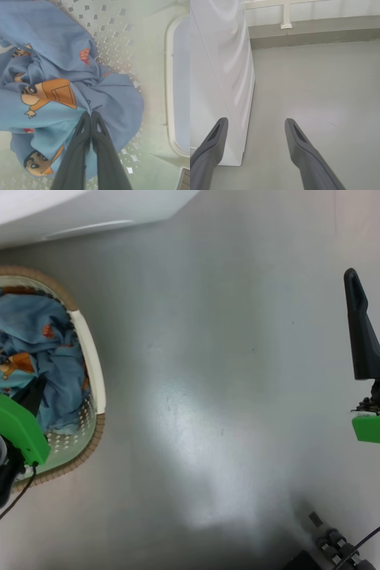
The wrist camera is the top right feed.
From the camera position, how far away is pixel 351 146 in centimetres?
42.9

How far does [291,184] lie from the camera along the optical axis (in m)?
0.343

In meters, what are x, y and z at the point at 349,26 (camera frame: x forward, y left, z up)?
(0.955, -0.351, 0.382)

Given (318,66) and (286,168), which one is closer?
(286,168)

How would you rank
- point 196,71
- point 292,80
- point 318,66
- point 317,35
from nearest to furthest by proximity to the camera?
1. point 196,71
2. point 292,80
3. point 318,66
4. point 317,35

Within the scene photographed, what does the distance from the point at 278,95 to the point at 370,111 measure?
310mm

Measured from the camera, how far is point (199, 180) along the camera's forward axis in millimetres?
53

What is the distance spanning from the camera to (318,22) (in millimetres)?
1040

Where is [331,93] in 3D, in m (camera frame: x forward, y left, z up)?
(0.600, -0.169, 0.002)

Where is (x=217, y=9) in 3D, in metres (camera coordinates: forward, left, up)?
(0.245, 0.115, 0.147)

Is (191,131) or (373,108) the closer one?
(191,131)

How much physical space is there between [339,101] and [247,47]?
0.380m

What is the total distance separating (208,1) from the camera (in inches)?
8.15

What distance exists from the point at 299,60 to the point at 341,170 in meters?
0.557

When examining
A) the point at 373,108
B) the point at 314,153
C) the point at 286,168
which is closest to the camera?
the point at 314,153

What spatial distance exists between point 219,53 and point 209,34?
0.125ft

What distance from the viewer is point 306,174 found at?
0.233ft

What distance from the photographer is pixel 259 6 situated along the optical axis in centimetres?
90.1

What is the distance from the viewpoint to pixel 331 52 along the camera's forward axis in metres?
0.849

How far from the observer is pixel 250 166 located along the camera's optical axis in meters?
0.369

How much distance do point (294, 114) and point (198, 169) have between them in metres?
0.467

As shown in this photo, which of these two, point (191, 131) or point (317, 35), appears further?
point (317, 35)

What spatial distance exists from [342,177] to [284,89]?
1.199 feet
